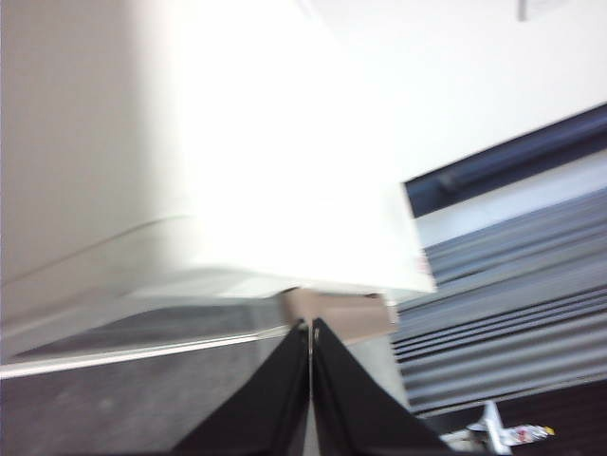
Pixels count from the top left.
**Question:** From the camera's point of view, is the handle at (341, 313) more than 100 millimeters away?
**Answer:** Yep

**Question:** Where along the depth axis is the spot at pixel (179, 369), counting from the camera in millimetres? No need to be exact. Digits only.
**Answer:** 371

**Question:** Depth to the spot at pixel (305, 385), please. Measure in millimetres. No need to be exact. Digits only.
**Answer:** 100

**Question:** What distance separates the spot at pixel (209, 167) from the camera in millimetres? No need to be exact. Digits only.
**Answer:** 119

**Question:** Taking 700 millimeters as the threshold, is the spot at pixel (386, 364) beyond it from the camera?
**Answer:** Yep

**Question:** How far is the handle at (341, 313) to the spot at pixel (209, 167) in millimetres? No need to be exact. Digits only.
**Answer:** 118

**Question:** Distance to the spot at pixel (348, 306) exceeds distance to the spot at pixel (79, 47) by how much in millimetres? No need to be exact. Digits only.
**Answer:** 102

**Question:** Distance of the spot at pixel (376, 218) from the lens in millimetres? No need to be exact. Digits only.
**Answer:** 290

